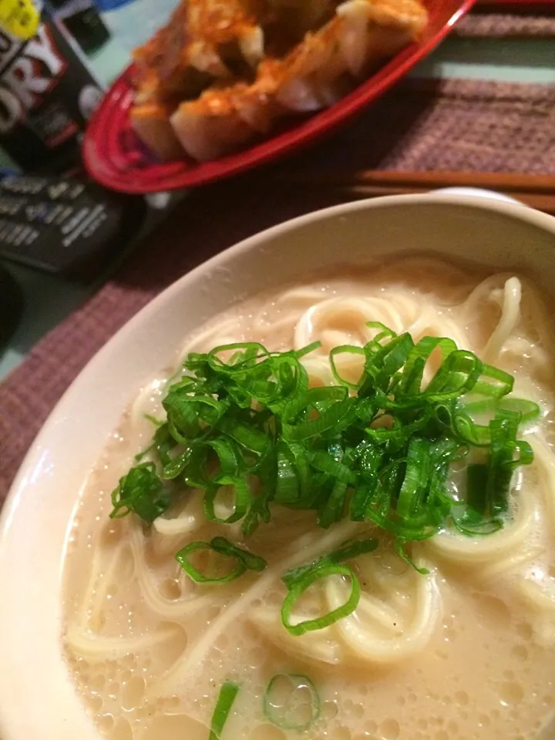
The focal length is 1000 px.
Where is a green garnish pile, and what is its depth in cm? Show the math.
Location: (333, 452)
Edge pixels: (129, 470), (536, 415)
Apparent span = √((536 - 129)² + (470 - 415)²) = 411 px
True span ≈ 10.0 cm
Distance from the camera = focal length × true span / apparent span = 1000 × 10.0 / 411 = 24.3 cm
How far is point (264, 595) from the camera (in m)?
0.249
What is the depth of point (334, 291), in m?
0.302
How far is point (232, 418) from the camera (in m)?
0.258
